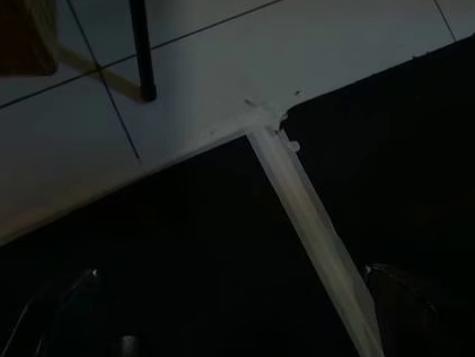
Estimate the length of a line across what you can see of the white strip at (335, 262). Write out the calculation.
True size ≈ 5.8 cm
Endpoints: (317, 272), (349, 256)
Size in the image = sqrt((349 - 317)^2 + (272 - 256)^2) = 36 px
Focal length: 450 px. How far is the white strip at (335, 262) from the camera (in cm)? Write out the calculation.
Distance = focal length * true size / size in the image = 450 * 5.8 / 36 = 72.5 cm
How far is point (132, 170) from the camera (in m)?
0.73
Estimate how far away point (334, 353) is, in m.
0.71
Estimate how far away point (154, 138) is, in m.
0.74
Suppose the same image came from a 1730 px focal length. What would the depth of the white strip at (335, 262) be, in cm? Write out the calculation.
Distance = focal length * true size / size in the image = 1730 * 5.8 / 36 = 278.7 cm
